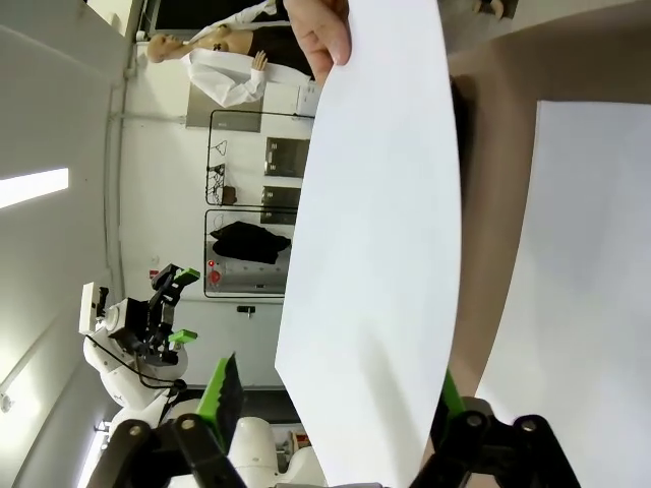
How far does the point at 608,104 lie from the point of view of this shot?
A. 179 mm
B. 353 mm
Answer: A
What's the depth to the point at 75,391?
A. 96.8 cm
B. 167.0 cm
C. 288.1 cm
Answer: C
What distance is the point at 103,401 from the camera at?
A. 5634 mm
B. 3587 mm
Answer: B
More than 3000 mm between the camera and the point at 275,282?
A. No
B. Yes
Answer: B
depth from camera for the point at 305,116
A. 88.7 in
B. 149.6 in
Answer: B
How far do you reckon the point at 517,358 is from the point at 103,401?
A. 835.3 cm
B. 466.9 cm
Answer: B
